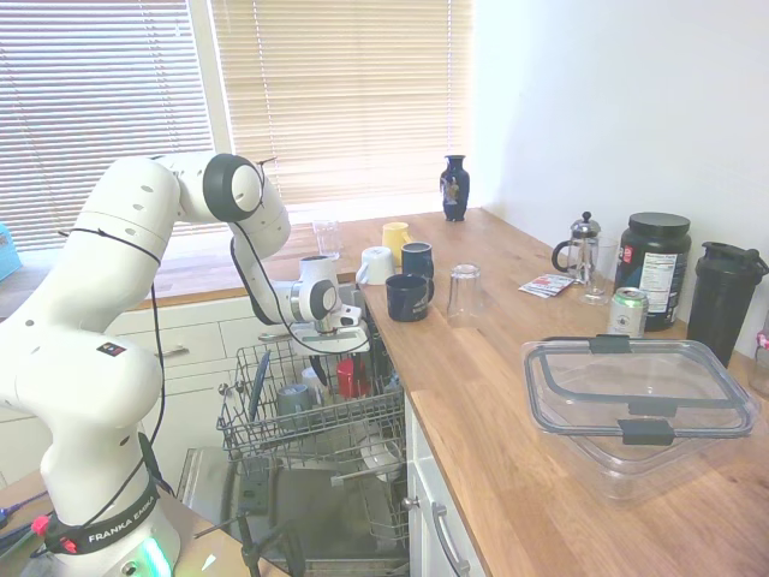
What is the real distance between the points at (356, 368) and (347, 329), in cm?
11.5
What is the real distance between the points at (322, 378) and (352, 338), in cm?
15.1
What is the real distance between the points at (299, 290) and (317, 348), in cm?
22.0
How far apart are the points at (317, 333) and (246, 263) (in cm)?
30.6
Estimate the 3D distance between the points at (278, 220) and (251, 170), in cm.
16.8
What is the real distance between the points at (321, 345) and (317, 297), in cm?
20.5
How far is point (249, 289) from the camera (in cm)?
101.8
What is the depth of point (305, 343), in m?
1.20
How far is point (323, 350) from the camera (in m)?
1.20
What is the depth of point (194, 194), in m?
0.69
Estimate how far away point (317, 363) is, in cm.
122.0
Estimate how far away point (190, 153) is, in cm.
72.5
